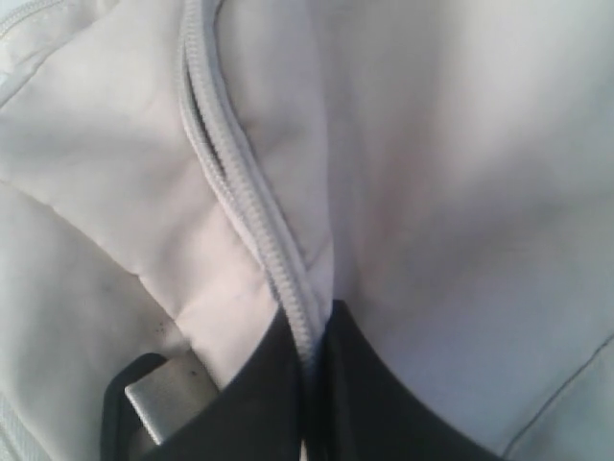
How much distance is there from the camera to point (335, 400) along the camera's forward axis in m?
0.076

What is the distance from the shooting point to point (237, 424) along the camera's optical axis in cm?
6.8

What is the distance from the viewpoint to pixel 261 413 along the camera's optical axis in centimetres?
7.1

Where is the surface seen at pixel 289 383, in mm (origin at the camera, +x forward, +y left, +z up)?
(80, 3, -29)

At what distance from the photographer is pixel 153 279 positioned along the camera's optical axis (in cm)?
15.0

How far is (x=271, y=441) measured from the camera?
0.206ft

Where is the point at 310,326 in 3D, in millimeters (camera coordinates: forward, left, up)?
(100, -1, -25)

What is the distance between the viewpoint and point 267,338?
9.5 cm

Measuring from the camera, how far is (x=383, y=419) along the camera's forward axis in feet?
0.226

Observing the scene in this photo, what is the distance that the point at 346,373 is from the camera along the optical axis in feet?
0.272

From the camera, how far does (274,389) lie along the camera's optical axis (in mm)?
78
